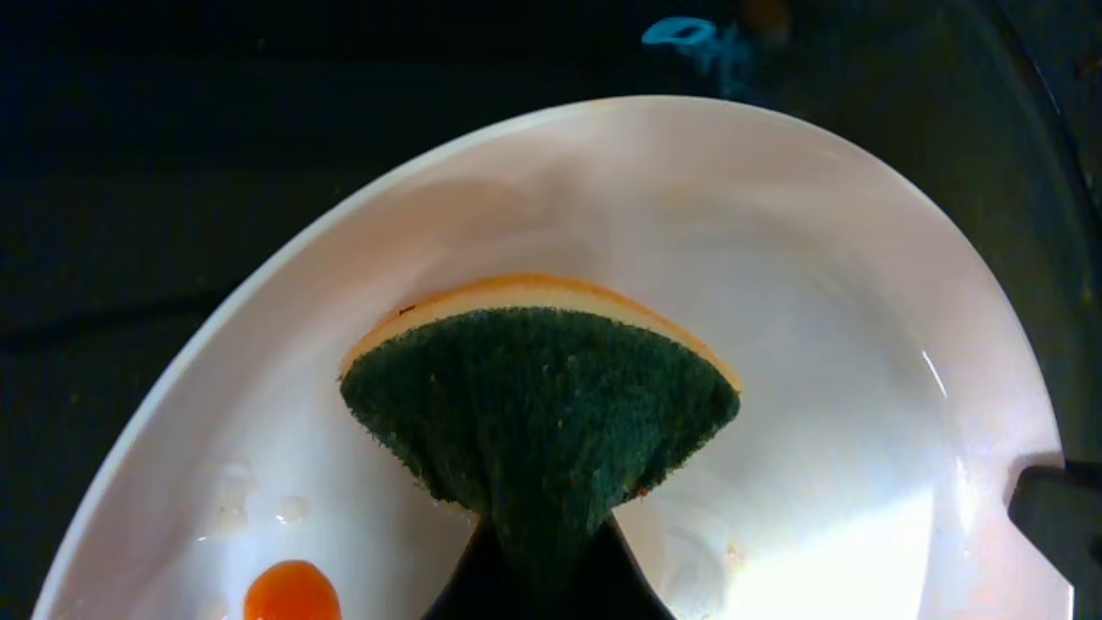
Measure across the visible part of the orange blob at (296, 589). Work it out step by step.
Real size ≈ 1.3 cm
Edge pixels: (248, 589), (334, 589)
Size in pixels = 334 − 248 = 86 px
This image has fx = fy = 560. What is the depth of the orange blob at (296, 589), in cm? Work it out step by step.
Distance from the camera = focal length × real size / size in pixels = 560 × 1.3 / 86 = 8.5 cm
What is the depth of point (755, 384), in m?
0.114
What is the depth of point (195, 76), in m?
0.086
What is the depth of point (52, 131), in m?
0.080
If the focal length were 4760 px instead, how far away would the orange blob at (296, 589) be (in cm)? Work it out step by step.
Distance from the camera = focal length × real size / size in pixels = 4760 × 1.3 / 86 = 72.0 cm
